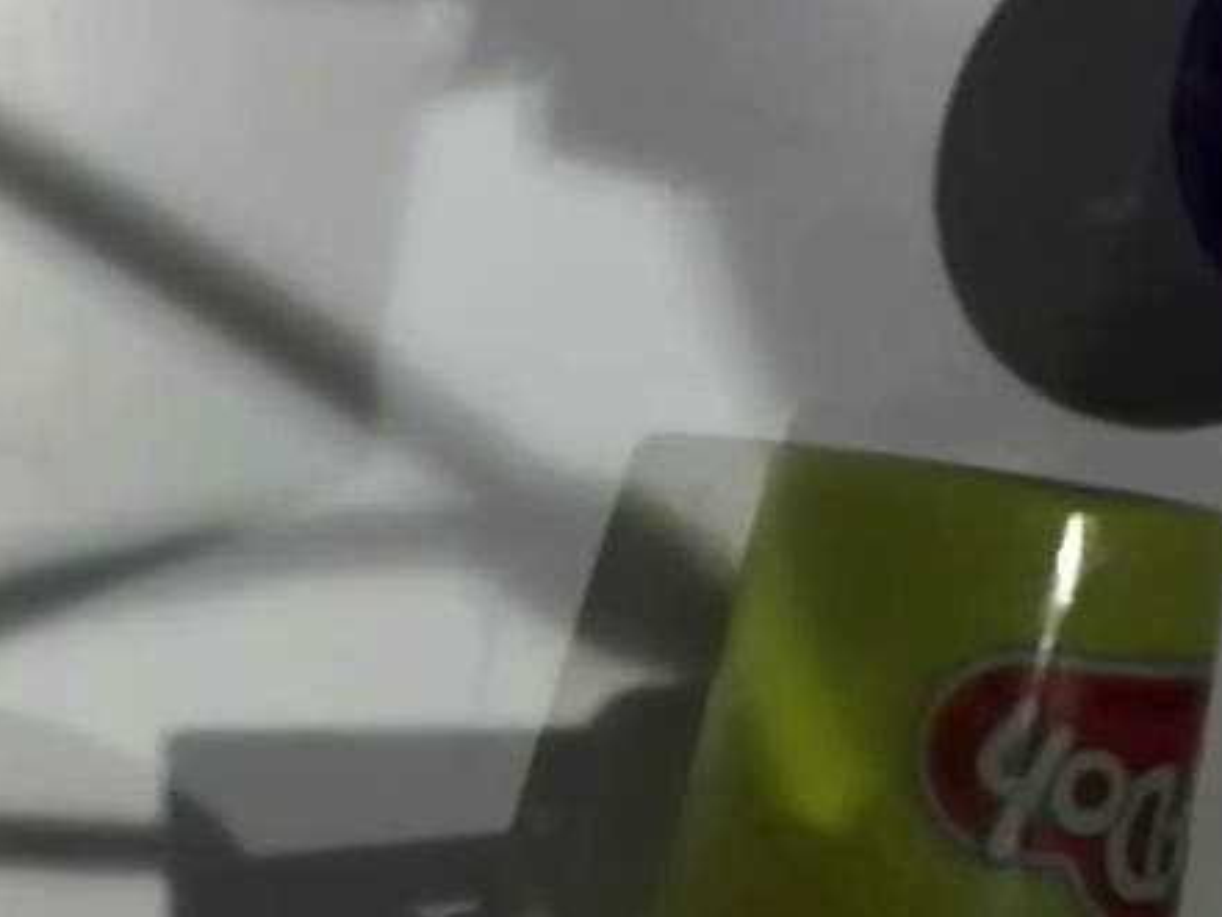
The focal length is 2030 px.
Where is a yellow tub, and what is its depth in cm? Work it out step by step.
Pixel: (901, 760)
Opposite edges: (681, 802), (1185, 874)
Size in pixels = √((1185 − 681)² + (874 − 802)²) = 509 px
Real size ≈ 4.0 cm
Depth = focal length × real size / size in pixels = 2030 × 4.0 / 509 = 16.0 cm
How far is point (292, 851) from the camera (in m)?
0.20
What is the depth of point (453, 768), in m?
0.20
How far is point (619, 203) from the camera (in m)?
0.18
